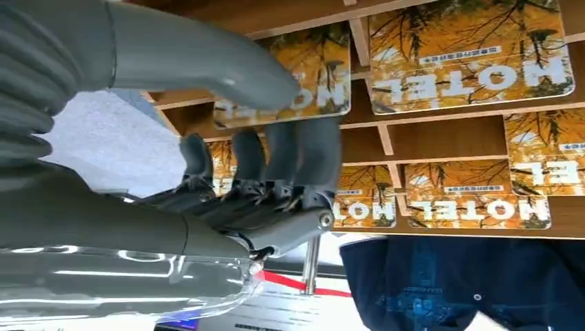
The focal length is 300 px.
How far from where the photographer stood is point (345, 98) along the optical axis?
0.108 metres

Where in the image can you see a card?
(315, 69)

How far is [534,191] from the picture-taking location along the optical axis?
0.407 feet

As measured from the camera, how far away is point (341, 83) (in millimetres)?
110

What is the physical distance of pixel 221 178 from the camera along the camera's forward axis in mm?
168
